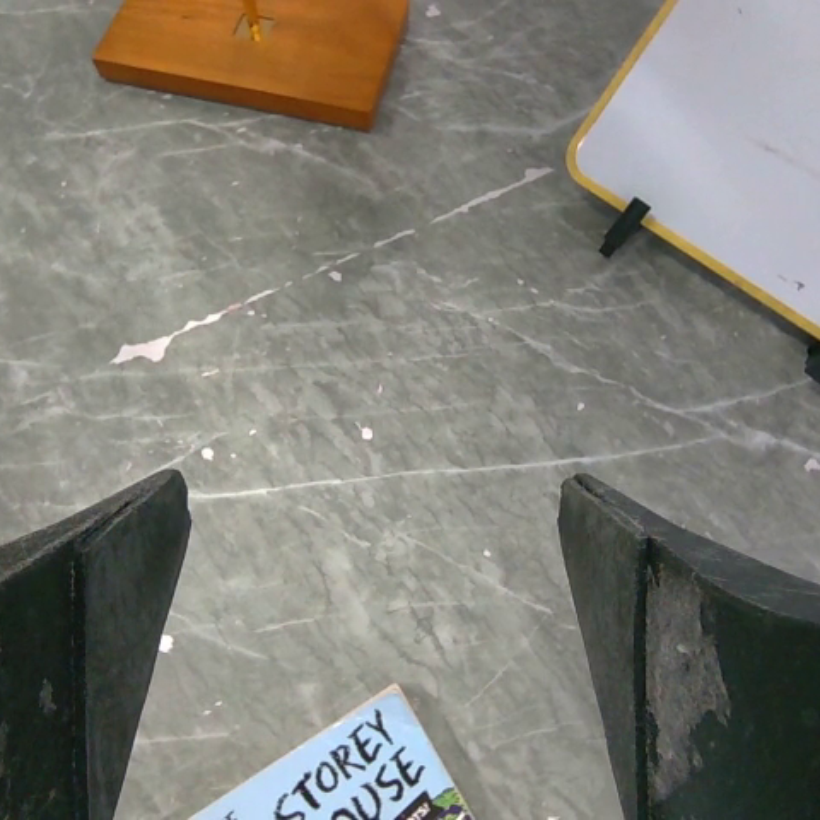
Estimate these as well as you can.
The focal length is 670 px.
[request] What's the distance to the book at (373, 767) from the camera position? Round it.
[reply] 31 cm
[request] State the lateral offset of the book at (373, 767) with respect to the gripper tips. Round it.
[reply] Left by 1 cm
